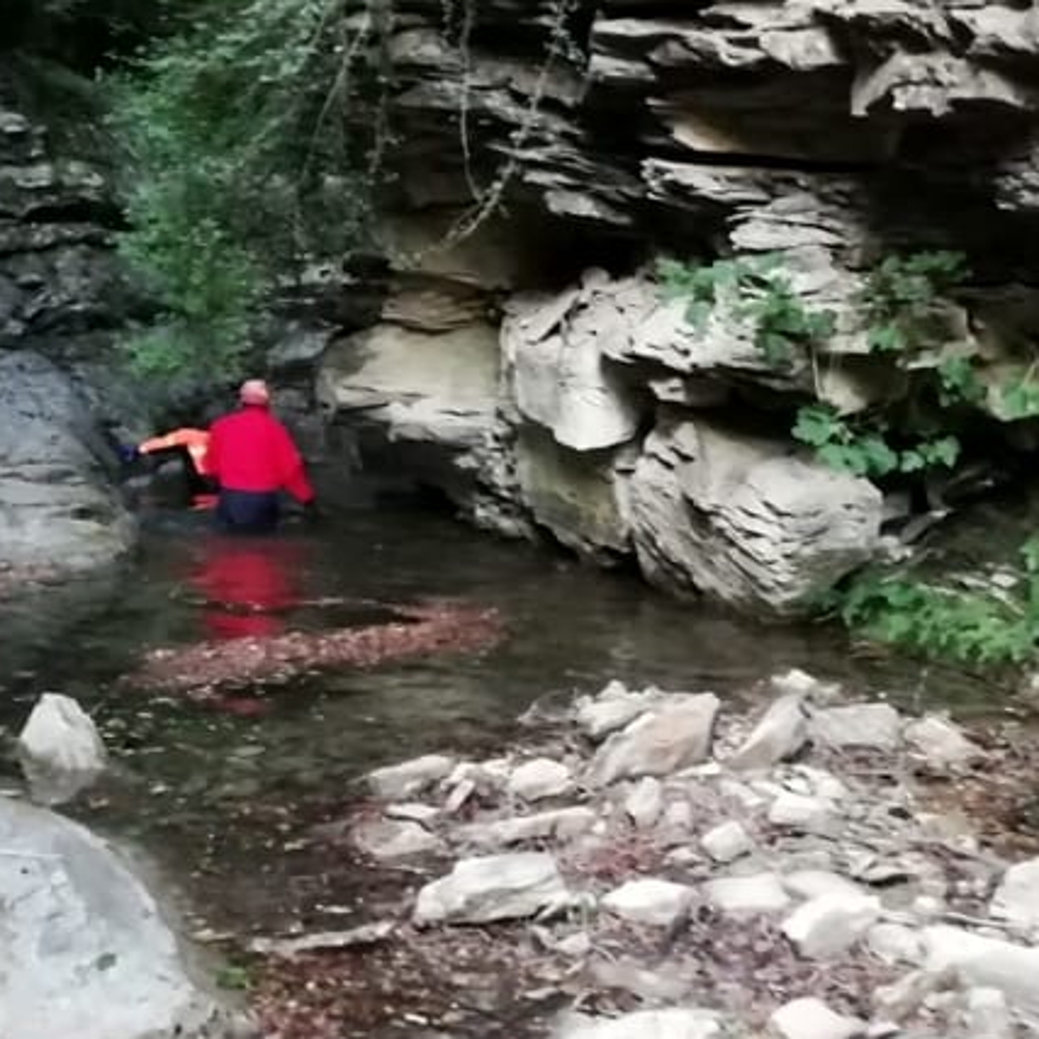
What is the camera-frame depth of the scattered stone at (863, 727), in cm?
568.0
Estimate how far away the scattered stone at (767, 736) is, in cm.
536.3
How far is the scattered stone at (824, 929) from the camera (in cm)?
402.0
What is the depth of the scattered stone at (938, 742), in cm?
562.9
